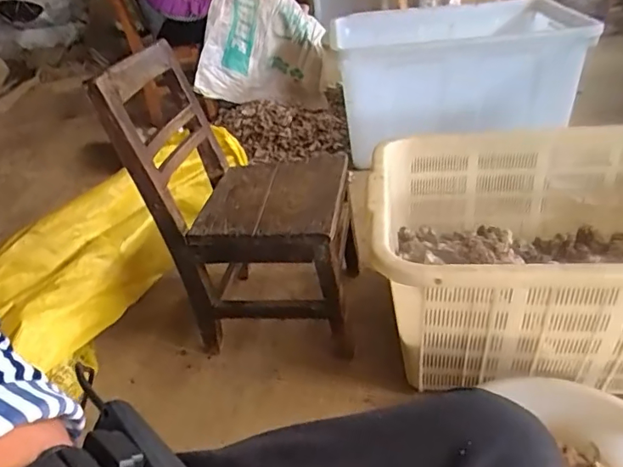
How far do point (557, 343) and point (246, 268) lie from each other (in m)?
0.637

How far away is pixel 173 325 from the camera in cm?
100.7

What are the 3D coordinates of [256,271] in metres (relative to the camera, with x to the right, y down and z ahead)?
(-0.120, 0.083, 1.126)

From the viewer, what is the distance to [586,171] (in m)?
0.967

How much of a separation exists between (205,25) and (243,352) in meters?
1.184

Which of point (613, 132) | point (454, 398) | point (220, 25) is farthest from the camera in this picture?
point (220, 25)

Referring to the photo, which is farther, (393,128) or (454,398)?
(393,128)

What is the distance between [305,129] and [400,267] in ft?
3.634

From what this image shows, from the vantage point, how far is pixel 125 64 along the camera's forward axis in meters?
0.763

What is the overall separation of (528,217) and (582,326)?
379mm

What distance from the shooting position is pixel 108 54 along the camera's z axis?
8.638ft

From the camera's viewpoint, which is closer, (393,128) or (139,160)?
(139,160)

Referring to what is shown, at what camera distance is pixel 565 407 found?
2.291ft

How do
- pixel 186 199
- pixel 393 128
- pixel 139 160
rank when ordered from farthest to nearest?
pixel 393 128
pixel 186 199
pixel 139 160

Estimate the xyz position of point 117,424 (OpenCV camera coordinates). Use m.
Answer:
(-0.106, 0.104, 0.280)

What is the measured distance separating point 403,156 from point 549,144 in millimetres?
265

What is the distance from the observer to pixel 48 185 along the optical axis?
5.723 feet

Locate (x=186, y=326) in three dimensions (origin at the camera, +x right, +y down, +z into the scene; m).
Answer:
(-0.242, 0.179, 0.991)

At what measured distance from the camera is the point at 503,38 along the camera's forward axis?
1.271 meters

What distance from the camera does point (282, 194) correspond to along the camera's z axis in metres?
0.870

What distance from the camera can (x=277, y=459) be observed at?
307 millimetres

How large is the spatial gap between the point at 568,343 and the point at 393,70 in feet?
2.575

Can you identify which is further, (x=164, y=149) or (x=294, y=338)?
(x=164, y=149)
